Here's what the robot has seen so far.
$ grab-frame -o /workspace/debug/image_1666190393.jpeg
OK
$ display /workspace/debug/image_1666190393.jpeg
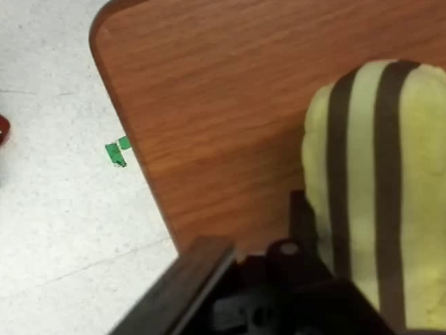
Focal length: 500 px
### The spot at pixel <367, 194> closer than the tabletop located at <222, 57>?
Yep.

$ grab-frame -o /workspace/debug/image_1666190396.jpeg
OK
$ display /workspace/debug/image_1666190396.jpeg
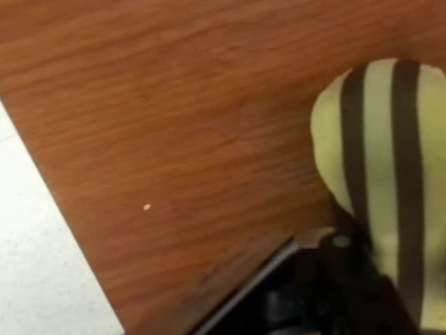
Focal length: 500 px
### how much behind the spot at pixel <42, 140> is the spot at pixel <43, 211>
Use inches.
37.1 inches.

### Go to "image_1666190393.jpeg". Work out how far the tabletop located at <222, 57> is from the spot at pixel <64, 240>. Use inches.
38.7 inches.

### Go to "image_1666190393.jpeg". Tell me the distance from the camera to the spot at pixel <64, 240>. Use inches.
43.1 inches.

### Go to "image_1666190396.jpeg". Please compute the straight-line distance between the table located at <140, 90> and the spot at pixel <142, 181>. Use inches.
1.4 inches.

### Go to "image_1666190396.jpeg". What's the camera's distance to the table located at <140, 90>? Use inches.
7.5 inches.

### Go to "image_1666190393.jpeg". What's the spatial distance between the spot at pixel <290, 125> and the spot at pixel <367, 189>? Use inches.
2.0 inches.

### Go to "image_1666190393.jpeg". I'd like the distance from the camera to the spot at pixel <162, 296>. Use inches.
4.3 inches.

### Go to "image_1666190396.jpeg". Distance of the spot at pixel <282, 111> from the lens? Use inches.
7.2 inches.

